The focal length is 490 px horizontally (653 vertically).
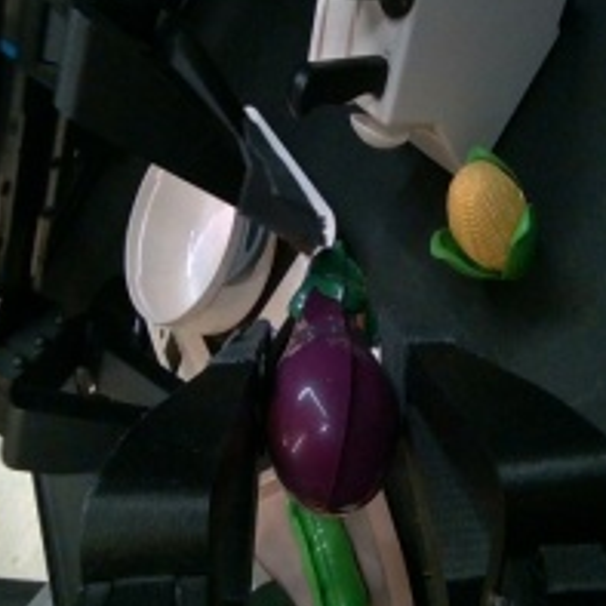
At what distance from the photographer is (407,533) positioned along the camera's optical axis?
285 millimetres

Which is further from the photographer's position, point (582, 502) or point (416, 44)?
point (416, 44)

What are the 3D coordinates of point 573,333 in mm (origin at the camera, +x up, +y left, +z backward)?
(-12, -143, -253)

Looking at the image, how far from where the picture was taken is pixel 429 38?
0.806 feet

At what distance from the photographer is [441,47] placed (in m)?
0.251

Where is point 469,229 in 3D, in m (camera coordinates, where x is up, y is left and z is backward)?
(0.028, -0.084, -0.244)

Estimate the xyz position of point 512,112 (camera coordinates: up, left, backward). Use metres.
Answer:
(0.088, -0.128, -0.292)

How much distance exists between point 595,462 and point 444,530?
0.136 feet

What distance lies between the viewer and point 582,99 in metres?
0.273

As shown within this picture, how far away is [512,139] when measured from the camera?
0.293 m

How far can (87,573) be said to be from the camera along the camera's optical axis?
7.1cm

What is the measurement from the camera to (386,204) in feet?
1.124

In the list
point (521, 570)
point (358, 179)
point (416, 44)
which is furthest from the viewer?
point (358, 179)

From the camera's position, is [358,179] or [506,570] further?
[358,179]

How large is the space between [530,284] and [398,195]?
0.103m

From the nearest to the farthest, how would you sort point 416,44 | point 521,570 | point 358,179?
1. point 521,570
2. point 416,44
3. point 358,179

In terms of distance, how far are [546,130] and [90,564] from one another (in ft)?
0.965

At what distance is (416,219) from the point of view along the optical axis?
0.325 metres

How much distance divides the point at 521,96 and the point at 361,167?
0.117 metres

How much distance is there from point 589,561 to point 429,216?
26.3cm

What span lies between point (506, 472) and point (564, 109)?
10.30 inches

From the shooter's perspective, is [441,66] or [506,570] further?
[441,66]

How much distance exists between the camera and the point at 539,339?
0.263 m
